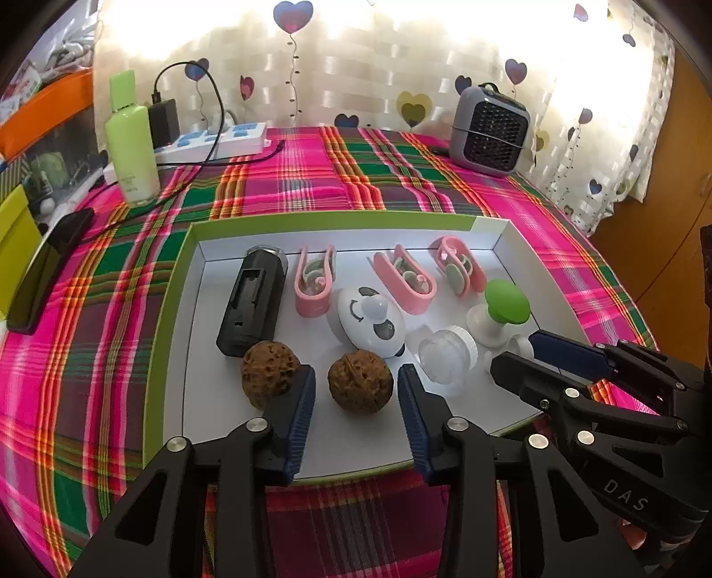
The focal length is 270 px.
As for the grey heater at (490, 129) and the panda-faced white toy at (370, 320), the farther away is the grey heater.
The z-distance from the camera to the power strip at (208, 140) is 0.271 metres.
The depth at the black cylinder at (254, 303) is 0.131 metres.
The depth at the spot at pixel (298, 72) is 0.324 metres.
